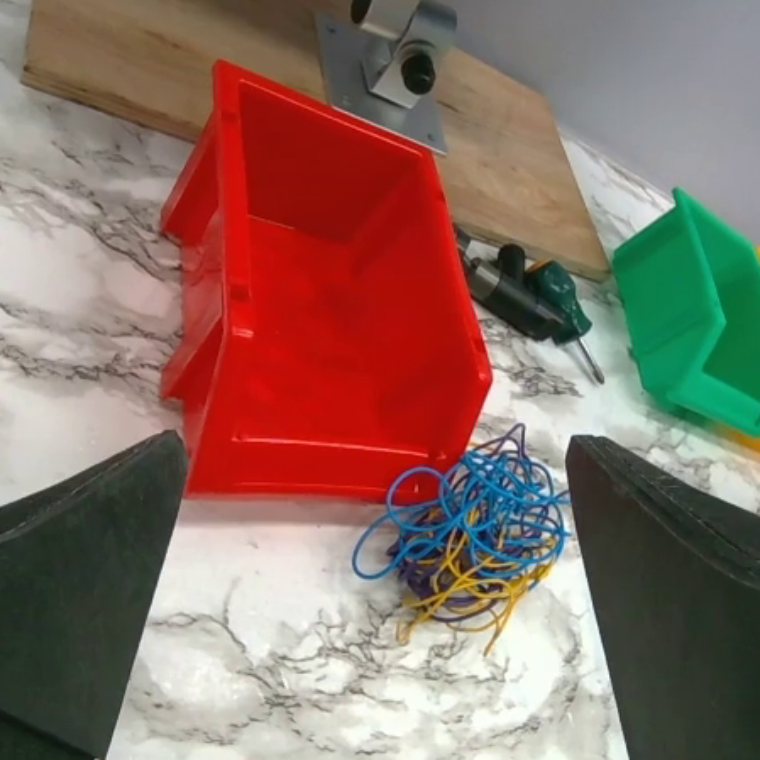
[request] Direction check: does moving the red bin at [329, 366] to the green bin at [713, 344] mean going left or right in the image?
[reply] Right
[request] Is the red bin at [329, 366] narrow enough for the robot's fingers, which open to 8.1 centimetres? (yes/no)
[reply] No
